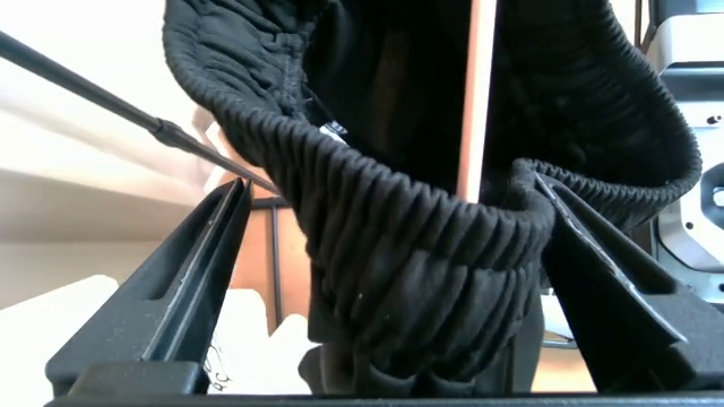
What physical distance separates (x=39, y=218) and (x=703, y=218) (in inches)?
37.37

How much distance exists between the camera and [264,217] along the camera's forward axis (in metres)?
1.34

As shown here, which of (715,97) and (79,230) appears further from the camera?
(79,230)

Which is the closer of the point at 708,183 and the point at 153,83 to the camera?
the point at 708,183

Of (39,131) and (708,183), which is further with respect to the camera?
(39,131)

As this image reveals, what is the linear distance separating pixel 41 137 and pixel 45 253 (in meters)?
0.21

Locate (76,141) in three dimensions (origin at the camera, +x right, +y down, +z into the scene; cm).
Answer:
(-55.6, -12.2, 71.1)

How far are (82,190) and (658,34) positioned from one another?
37.46 inches

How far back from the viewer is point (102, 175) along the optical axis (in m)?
0.79

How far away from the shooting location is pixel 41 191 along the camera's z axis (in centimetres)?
64.4

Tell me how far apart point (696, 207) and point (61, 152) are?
0.95 m

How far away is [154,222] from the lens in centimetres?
98.1

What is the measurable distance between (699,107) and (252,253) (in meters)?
1.24

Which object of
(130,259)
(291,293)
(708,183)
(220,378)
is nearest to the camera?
(708,183)

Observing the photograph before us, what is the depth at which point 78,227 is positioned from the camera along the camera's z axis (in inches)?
28.67

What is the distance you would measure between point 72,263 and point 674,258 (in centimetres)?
95.2

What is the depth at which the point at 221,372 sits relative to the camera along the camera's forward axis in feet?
2.01

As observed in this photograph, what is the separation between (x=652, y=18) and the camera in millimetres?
375

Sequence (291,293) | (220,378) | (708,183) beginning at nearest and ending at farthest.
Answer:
(708,183)
(220,378)
(291,293)

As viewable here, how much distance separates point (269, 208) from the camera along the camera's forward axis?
1323 mm

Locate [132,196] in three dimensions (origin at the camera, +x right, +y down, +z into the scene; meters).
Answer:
(-0.553, -0.019, 0.887)

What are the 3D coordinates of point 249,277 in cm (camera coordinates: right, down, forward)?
(-39.8, 26.8, 132.5)

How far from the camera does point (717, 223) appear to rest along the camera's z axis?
1.147ft
